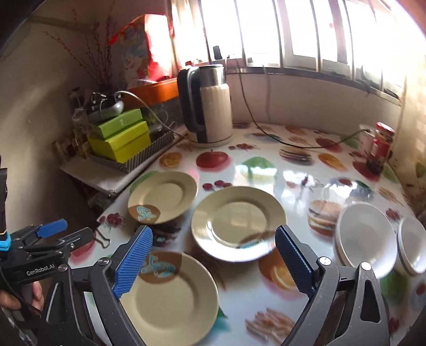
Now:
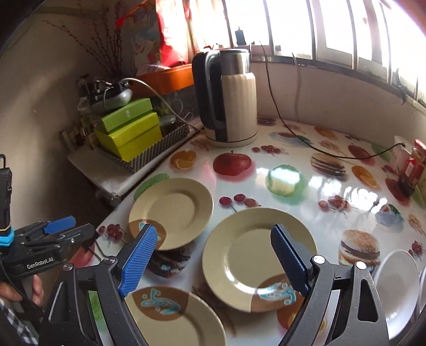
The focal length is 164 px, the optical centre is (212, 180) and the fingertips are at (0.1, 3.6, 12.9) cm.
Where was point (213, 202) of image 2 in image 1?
[197, 187]
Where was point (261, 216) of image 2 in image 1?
[237, 193]
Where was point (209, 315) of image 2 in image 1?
[201, 271]
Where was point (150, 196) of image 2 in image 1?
[144, 187]
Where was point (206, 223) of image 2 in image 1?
[192, 201]
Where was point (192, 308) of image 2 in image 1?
[185, 267]
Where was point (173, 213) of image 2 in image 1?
[165, 198]
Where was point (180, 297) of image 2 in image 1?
[174, 258]
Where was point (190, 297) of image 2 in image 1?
[183, 257]
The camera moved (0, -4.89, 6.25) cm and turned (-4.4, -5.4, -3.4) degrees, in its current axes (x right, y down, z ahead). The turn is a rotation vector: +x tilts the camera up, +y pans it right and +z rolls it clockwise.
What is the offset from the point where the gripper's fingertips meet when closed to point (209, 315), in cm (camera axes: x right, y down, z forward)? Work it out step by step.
Match in image 1: (201, 271)
Lens distortion: too large to triangulate
Estimated depth ≈ 13.6 cm
Right of the camera ≈ -0.4 cm
Down from the camera ≈ 14.9 cm
From the fingertips = (right, down, depth) - fingertips = (-0.4, 14.9, 13.6) - (0.1, 3.6, 12.9) = (-0.5, 11.3, 0.7) cm
Between the fingers? no
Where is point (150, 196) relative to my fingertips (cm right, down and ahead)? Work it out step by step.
Match in image 1: (144, 187)
Lens distortion: small
With the camera's turn undone = (144, 187) rotated by (4.4, 5.4, 3.4) degrees = (162, 171)
Parallax in y = 171 - 196 = -25 px
Pixels from centre = 171 - 180 = -9 px
Depth = (focal length × move down - pixels from centre × move ahead) / parallax = (164 × (-4.89) - (-9) × 6.25) / (-25) = (-801.96 - (-56.25)) / (-25) = -745.71 / (-25) = 29.8 cm
Right of the camera ≈ -12.0 cm
Down from the camera ≈ 3.0 cm
From the fingertips = (right, down, depth) - fingertips = (-12.0, 3.0, 29.8) - (0.1, 3.6, 12.9) = (-12.1, -0.6, 16.9) cm
Between the fingers? no
